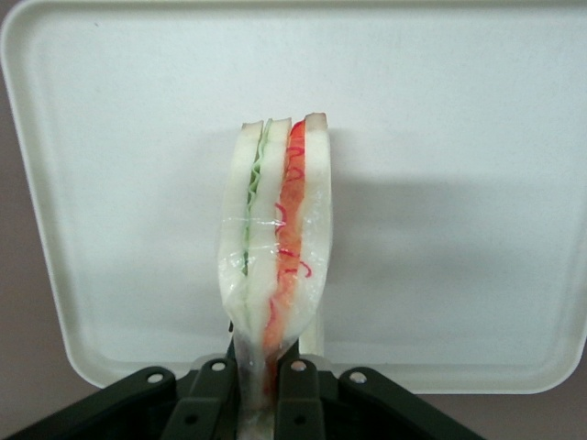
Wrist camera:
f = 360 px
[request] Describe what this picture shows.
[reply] A black gripper holds a plastic-wrapped sandwich with green and red-orange filling over a white tray.
[request] Going by depth from the camera, is the sandwich at (276, 248) the nearer one relative to the tray at (477, 137)? (yes/no)
[reply] Yes
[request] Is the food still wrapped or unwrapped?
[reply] Still wrapped in clear plastic
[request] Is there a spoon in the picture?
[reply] No, there isn't.
